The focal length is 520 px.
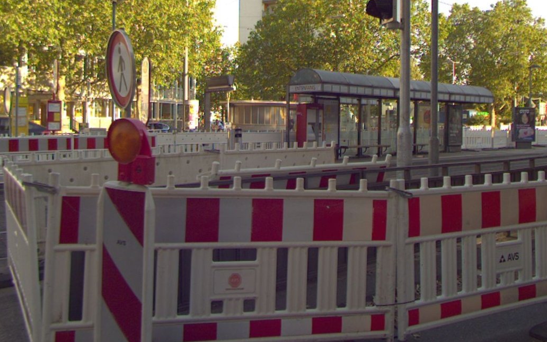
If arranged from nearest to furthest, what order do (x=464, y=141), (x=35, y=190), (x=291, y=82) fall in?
(x=35, y=190) → (x=291, y=82) → (x=464, y=141)

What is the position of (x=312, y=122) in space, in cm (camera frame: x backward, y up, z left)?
(-1816, 163, -134)

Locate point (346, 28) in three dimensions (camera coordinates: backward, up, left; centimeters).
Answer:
(-5082, 1346, -717)

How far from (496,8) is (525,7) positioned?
3960 millimetres

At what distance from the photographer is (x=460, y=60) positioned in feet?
248

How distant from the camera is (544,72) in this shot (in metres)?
70.0

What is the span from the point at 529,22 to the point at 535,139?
4678 cm

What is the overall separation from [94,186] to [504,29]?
69626mm

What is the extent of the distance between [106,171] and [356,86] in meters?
16.3

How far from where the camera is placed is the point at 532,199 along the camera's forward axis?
165 inches

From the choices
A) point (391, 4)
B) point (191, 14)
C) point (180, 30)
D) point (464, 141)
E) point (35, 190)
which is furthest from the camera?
point (191, 14)

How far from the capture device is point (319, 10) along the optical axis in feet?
186

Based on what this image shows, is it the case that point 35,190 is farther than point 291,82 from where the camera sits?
No

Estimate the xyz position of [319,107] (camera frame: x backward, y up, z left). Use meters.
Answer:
(-18.31, 2.15, -1.60)

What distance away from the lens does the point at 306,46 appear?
53.0 metres

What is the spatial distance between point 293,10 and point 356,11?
19908mm

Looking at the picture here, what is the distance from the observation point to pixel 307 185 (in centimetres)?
463

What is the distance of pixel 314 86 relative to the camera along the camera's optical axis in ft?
55.3

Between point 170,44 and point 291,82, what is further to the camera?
point 170,44

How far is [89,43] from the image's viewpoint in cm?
3166

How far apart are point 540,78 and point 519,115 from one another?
4665 centimetres

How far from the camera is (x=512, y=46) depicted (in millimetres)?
66111

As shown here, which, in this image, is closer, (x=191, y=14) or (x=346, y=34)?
(x=191, y=14)
